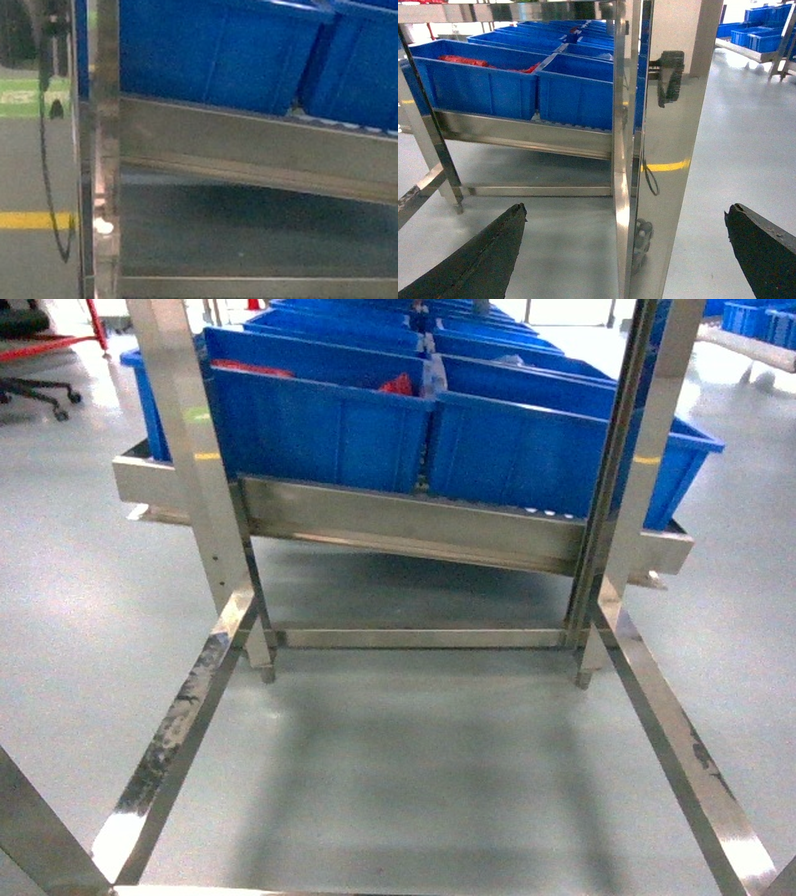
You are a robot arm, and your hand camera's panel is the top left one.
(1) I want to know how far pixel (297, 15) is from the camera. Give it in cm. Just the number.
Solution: 82.3
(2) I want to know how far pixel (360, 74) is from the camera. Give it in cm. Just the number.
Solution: 88.3
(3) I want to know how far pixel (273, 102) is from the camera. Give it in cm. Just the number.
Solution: 88.7
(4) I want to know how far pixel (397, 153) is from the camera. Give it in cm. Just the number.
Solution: 89.6
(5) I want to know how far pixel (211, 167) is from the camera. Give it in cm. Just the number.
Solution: 86.7
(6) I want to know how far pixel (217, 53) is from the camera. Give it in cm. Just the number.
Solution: 84.1
